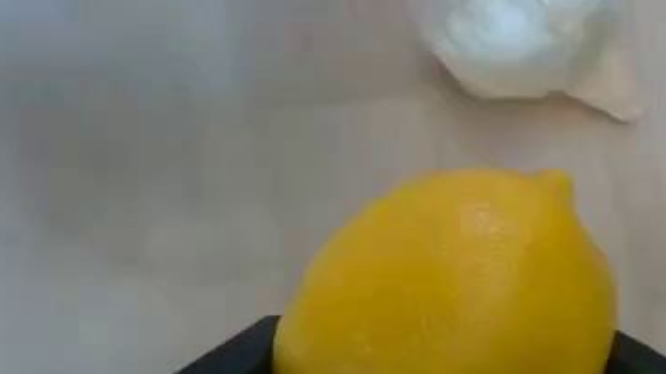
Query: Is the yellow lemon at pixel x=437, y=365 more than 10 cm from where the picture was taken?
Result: No.
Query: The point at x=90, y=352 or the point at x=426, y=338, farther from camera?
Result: The point at x=90, y=352.
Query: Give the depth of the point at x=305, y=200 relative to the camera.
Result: About 15 cm.
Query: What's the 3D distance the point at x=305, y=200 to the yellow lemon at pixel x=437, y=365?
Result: About 8 cm.
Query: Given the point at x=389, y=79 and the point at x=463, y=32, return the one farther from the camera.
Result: The point at x=389, y=79.
